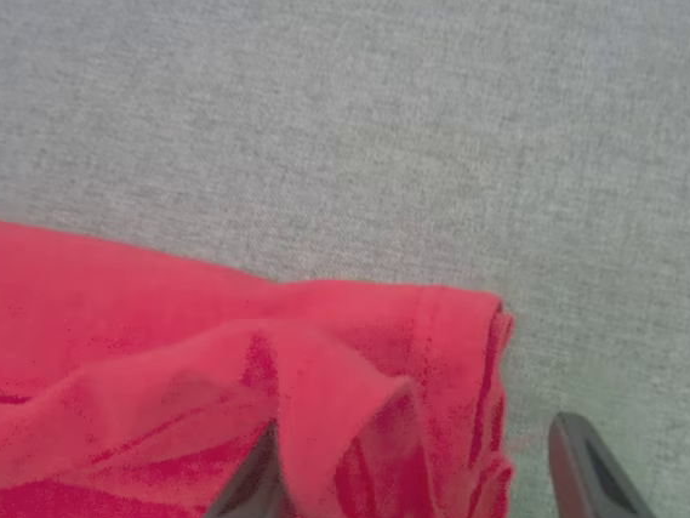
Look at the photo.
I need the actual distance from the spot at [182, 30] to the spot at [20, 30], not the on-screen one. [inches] 2.1
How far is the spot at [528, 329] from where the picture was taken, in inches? 5.6
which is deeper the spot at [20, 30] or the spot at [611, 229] spot at [20, 30]
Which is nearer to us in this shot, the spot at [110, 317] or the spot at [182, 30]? spot at [110, 317]
